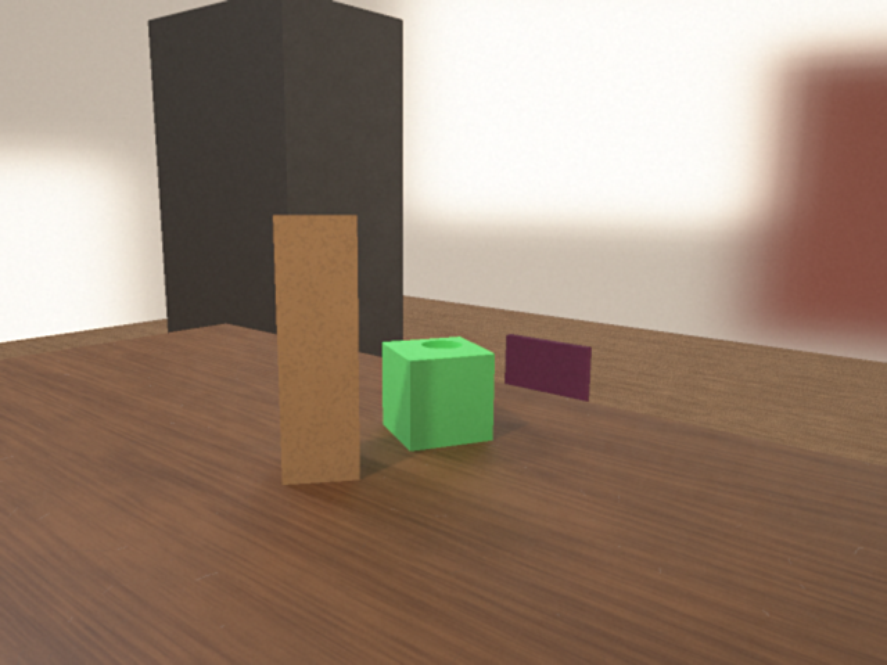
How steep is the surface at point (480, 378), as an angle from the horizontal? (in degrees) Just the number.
90
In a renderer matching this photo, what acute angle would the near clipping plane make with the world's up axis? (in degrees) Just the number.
11
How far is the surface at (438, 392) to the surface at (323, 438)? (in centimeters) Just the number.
10.7
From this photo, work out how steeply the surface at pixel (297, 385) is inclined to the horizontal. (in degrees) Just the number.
90
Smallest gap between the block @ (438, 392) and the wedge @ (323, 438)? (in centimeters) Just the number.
4.2
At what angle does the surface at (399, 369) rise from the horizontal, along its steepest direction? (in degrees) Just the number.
90
